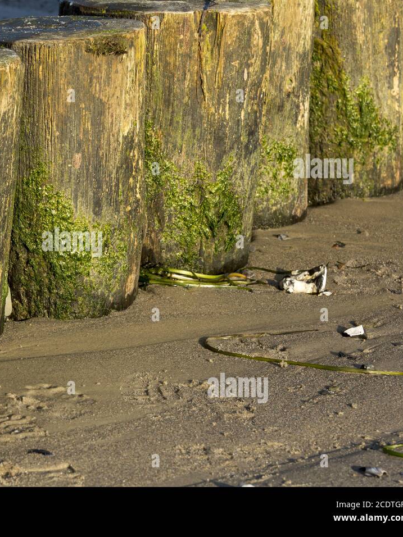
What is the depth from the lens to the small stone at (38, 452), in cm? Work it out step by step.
Edges: (27, 450), (53, 454)
Actual span across the view ≈ 9.3 cm
Apparent span = sqrt((53 - 27)^2 + (454 - 450)^2) = 26 px
Focal length ≈ 950 px
Depth = focal length * actual span / apparent span = 950 * 9.3 / 26 = 339.8 cm
